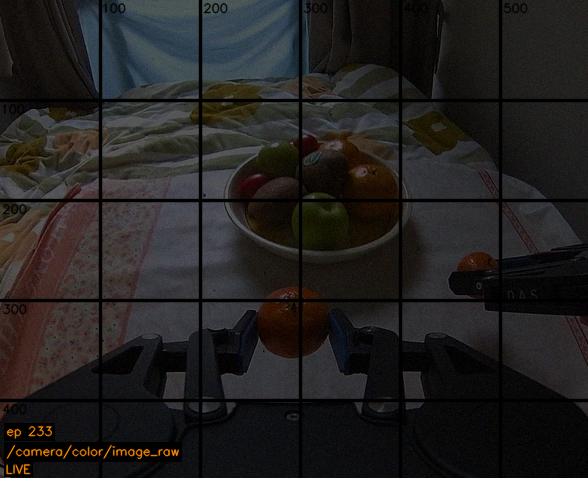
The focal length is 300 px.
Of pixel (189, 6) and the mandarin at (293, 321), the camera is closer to the mandarin at (293, 321).
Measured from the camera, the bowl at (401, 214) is 29.1 cm away.
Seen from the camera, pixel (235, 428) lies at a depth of 5.4 cm.
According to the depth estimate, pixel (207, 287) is 27.2 cm from the camera.
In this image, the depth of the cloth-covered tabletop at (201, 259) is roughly 29.5 cm.
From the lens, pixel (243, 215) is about 32.0 cm away.
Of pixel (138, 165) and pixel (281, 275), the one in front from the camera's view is pixel (281, 275).
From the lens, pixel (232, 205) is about 30.7 cm away.
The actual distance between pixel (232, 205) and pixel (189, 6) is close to 142.2 cm.
